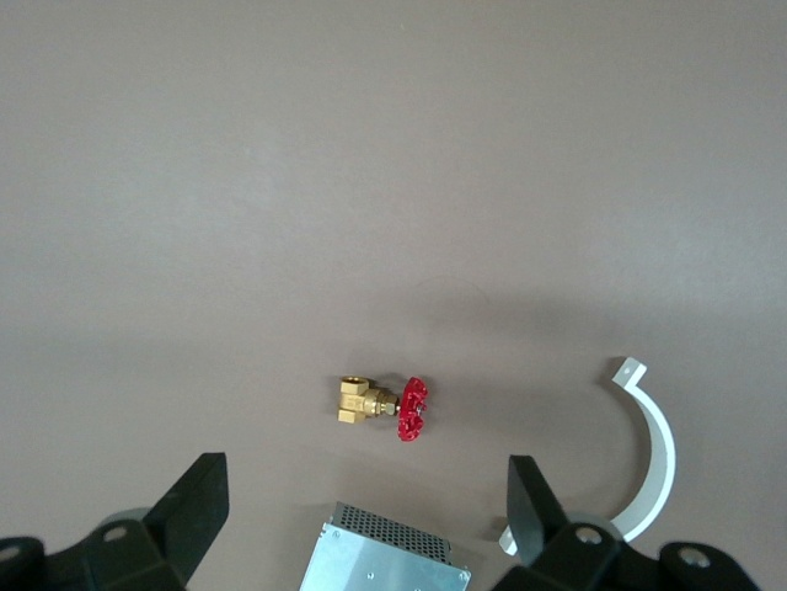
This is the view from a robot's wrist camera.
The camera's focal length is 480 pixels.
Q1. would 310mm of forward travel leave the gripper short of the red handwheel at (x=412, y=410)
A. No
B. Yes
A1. A.

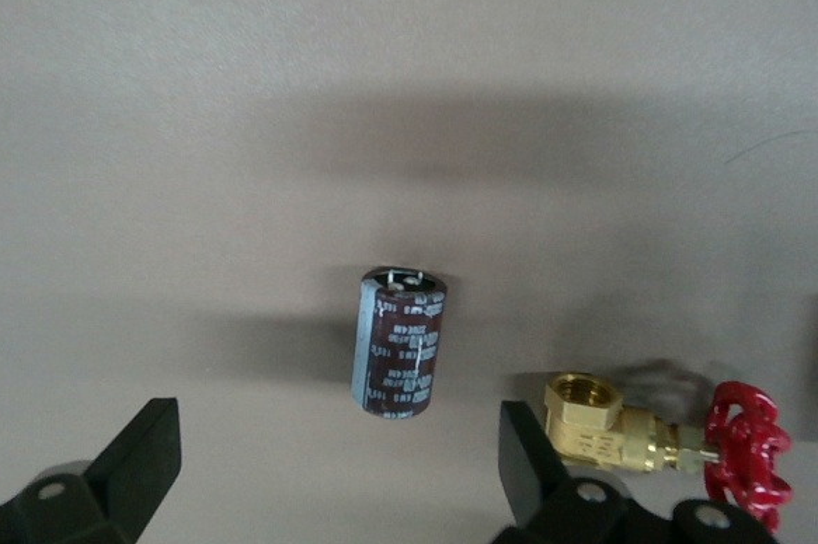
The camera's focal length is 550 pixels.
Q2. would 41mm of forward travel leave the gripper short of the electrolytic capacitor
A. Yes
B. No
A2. B.

